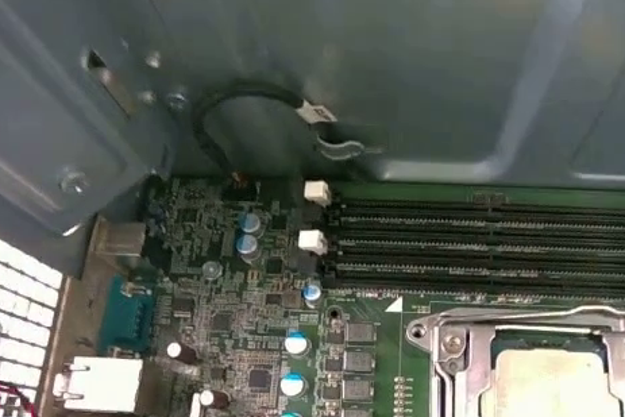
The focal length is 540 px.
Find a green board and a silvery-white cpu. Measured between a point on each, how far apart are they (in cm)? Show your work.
Green board: at (224, 393), depth ≈ 19.6 cm
Silvery-white cpu: at (552, 410), depth ≈ 18.6 cm
Gap across the image ≈ 11.7 cm
Depth gap = 19.6 - 18.6 = 1.0 cm
Straight-line distance = √(gap across the image² + depth gap²) = √(11.7² + 1.0²) = 11.7 cm
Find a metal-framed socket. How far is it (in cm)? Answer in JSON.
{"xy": [455, 393], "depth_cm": 19.0}
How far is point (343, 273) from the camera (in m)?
0.207
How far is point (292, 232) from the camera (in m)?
0.216
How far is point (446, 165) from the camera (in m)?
0.218
